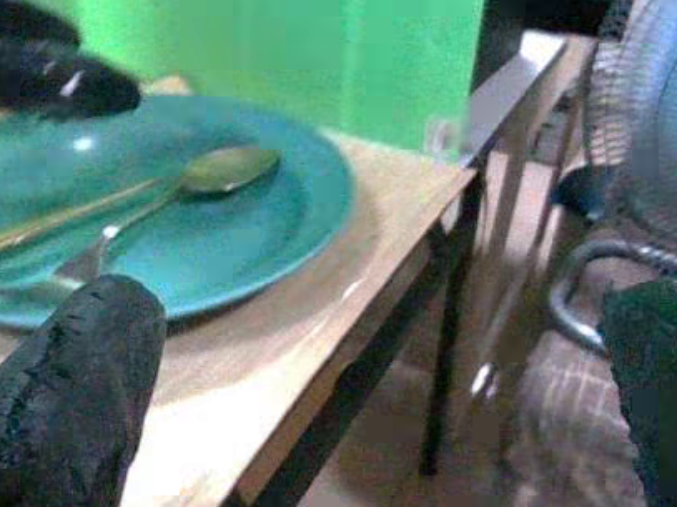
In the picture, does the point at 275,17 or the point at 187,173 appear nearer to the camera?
the point at 187,173

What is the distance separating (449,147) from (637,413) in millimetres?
362

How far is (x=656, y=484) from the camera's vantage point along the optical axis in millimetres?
86

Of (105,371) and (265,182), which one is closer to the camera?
(105,371)

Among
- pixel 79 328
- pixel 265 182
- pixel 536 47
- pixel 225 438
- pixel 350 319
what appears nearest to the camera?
pixel 79 328

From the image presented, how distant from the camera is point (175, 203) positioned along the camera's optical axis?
0.370 meters

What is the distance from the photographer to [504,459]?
70.0 centimetres

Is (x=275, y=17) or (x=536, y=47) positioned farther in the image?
(x=536, y=47)

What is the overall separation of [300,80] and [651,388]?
41.4cm

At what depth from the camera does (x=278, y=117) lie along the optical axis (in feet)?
1.338

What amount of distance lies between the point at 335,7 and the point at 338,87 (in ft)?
0.170

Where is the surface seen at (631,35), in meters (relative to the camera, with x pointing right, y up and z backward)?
(0.274, 0.204, -0.631)

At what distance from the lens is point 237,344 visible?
292mm

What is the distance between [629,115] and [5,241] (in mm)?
563

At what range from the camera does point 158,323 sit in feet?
0.322

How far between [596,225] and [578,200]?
0.183m

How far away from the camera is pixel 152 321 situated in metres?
0.095

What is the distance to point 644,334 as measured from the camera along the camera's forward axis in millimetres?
88

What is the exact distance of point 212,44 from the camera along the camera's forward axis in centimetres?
49.6

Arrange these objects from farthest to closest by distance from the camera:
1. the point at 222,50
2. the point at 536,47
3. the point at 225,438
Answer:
the point at 536,47 > the point at 222,50 > the point at 225,438

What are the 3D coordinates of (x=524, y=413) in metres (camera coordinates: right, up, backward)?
(0.183, -0.157, -0.667)

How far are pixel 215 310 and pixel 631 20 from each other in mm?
521

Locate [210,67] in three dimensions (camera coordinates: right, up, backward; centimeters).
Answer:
(-9.6, 14.0, -50.6)
